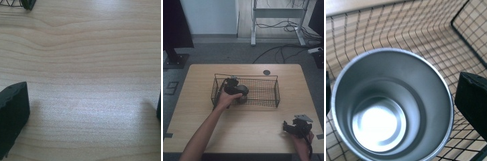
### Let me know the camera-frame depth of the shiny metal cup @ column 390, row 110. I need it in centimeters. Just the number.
11.5

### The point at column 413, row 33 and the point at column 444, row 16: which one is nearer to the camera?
point at column 413, row 33

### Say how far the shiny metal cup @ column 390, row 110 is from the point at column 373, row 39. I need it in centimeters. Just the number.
13.6

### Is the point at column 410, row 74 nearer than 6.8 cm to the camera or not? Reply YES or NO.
NO

